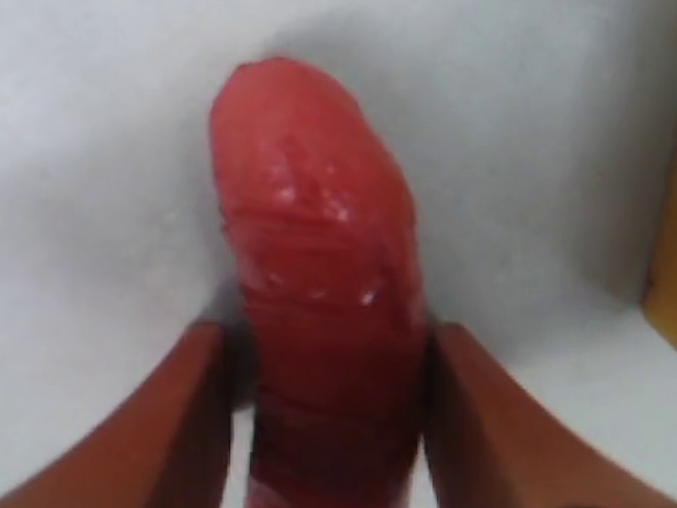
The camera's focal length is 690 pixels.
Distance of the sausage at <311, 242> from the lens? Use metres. 0.092 m
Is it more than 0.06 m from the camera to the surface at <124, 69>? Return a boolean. true
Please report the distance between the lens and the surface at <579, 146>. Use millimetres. 113 mm
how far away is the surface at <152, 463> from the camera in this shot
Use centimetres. 7.7 cm
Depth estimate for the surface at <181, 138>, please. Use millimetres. 102 mm
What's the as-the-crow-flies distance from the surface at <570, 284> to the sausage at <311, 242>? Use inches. 2.2 in
